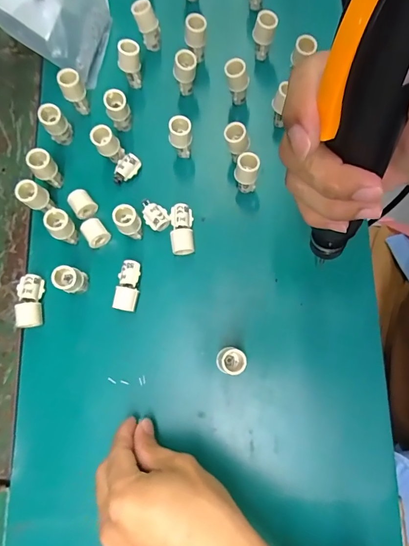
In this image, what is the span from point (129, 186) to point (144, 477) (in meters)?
0.242

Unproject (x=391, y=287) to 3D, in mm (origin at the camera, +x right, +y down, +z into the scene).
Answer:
(248, 19, 494)

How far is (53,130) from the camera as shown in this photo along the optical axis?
1.171ft

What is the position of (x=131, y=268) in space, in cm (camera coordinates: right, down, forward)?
(-6.2, -0.3, 33.5)

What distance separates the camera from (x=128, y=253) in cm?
35.1

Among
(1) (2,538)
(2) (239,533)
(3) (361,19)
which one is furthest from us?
(1) (2,538)

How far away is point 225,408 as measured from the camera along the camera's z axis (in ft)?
1.027

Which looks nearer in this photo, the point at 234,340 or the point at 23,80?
the point at 234,340

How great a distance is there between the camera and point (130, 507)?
0.224m

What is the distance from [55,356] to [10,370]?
0.037 meters

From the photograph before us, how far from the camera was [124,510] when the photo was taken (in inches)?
8.80

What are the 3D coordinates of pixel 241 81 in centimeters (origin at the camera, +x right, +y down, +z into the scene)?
(3.4, -17.0, 34.6)

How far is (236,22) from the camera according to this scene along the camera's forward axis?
406 millimetres

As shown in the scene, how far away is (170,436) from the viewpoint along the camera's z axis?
312 millimetres

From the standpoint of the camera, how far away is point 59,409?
12.78 inches

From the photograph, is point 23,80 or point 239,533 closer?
point 239,533

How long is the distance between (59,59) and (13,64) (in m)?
0.060

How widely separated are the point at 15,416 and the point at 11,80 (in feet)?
1.040

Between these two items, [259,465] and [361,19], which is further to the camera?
[259,465]

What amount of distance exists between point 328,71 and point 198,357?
0.798 ft

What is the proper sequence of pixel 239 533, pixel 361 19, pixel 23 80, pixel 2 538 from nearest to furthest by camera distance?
pixel 361 19 → pixel 239 533 → pixel 2 538 → pixel 23 80

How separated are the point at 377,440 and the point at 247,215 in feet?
0.716

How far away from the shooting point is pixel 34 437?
0.320 metres
